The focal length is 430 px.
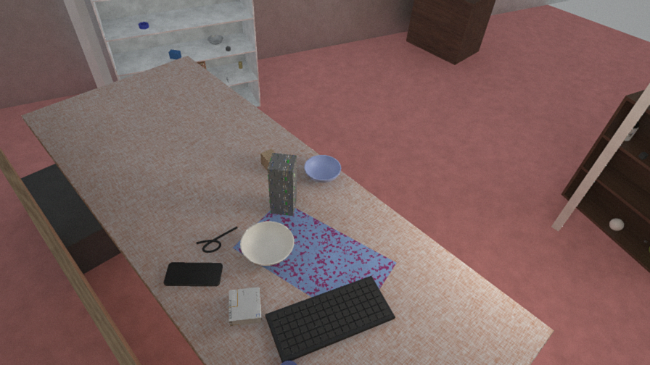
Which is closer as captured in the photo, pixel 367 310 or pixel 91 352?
pixel 367 310

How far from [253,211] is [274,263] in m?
0.23

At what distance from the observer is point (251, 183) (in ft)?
4.58

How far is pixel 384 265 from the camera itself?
1201mm

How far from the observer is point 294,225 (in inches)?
50.57

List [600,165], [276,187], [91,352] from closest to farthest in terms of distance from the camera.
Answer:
1. [276,187]
2. [91,352]
3. [600,165]

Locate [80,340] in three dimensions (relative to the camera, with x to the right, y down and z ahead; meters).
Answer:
(-1.065, 0.690, 1.864)

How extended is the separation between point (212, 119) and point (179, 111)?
0.469 ft

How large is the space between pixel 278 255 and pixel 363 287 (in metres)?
0.25

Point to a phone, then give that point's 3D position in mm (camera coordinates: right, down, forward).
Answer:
(193, 274), at (-351, 245, 1144)

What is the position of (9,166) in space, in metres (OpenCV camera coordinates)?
(-0.757, -0.037, 1.029)

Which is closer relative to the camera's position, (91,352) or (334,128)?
(91,352)

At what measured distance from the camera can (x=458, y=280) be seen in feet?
3.87

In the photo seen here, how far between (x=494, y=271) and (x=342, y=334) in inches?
56.86

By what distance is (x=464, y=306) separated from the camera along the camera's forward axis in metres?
1.12

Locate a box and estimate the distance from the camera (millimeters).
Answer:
[282, 183], 1211 millimeters

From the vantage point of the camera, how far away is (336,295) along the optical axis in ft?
3.64

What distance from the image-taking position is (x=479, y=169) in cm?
275.2

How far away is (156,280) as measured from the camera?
1134 mm

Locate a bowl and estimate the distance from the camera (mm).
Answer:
[267,243], 1229 mm
